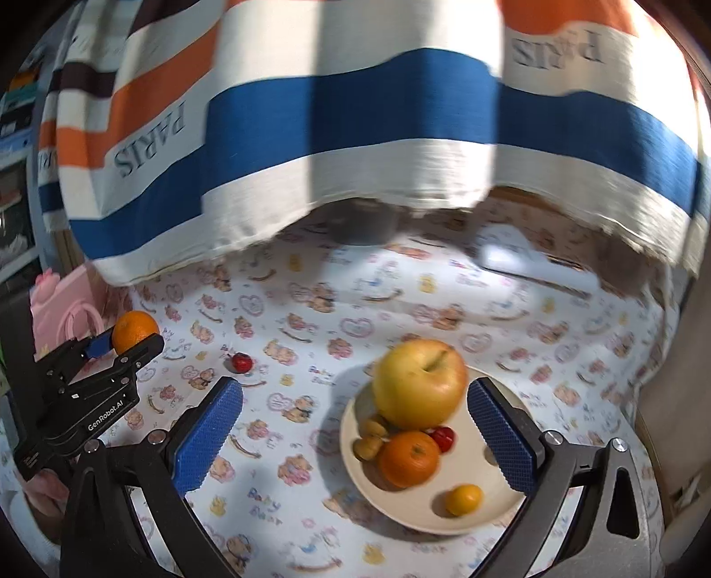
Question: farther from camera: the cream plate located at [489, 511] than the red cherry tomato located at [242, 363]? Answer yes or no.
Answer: no

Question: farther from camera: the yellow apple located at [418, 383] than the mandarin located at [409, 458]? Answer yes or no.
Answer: yes

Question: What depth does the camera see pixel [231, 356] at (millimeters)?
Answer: Pixel [231, 356] is at a depth of 328 millimeters.

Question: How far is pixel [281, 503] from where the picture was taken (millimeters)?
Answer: Pixel [281, 503] appears at a camera distance of 174 millimeters.

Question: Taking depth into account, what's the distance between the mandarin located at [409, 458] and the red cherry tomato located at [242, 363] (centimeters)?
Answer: The real-world distance between the mandarin located at [409, 458] and the red cherry tomato located at [242, 363] is approximately 21.6 centimeters.

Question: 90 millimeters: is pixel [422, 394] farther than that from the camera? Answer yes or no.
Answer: yes

